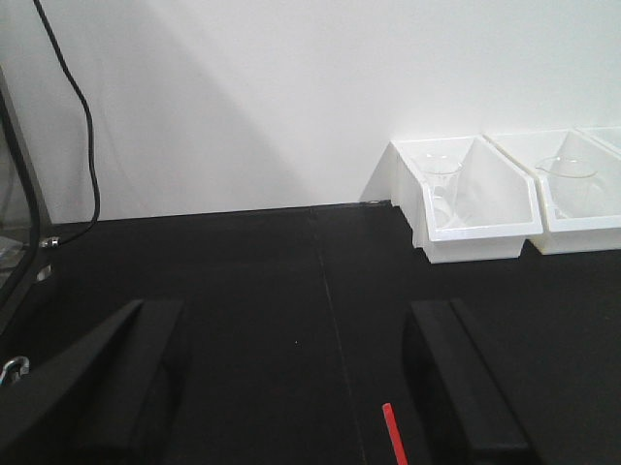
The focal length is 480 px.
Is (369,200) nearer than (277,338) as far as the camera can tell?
No

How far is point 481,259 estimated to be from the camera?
2.233ft

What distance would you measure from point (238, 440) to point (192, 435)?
4.4 centimetres

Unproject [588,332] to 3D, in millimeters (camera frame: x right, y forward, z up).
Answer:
(331, 553, -140)

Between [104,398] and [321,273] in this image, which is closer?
[104,398]

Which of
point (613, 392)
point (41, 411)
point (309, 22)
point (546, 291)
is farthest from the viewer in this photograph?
point (309, 22)

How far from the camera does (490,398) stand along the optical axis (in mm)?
80

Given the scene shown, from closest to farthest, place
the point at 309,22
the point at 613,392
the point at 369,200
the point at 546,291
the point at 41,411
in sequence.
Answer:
the point at 41,411 → the point at 613,392 → the point at 546,291 → the point at 309,22 → the point at 369,200

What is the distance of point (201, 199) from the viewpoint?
2.726 ft

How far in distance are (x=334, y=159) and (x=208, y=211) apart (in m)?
0.240

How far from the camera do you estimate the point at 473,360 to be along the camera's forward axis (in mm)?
90

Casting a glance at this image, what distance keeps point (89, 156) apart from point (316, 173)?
362 millimetres

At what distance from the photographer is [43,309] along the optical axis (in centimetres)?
63.1

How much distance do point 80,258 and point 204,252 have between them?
19.0 centimetres

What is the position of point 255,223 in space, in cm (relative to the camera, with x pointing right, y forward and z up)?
(-7.4, 80.3, -2.1)

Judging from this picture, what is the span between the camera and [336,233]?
764mm

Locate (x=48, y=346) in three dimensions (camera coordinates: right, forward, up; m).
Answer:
(-0.297, 0.569, -0.161)

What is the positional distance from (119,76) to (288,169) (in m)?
0.300

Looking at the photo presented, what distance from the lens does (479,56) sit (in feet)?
2.477

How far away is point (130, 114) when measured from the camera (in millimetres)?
753

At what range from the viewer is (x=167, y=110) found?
2.478ft

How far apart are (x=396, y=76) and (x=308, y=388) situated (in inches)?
19.59

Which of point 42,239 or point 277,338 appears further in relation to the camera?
point 42,239
